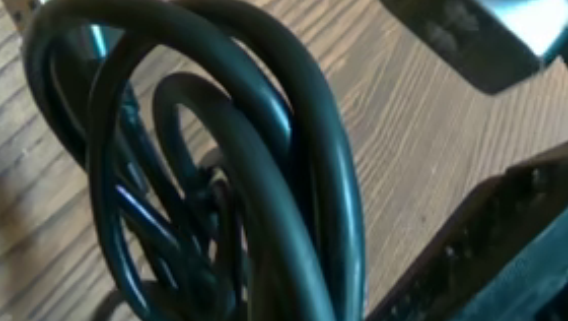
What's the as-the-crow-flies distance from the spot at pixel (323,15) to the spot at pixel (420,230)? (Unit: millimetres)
approximately 124 mm
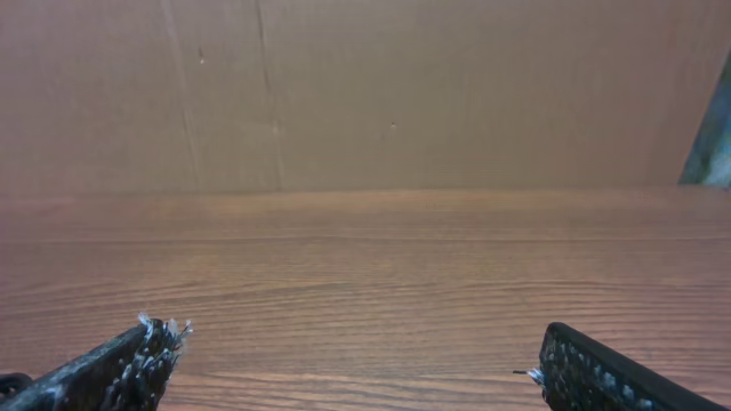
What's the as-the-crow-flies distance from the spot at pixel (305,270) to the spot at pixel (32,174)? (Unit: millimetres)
approximately 585 mm
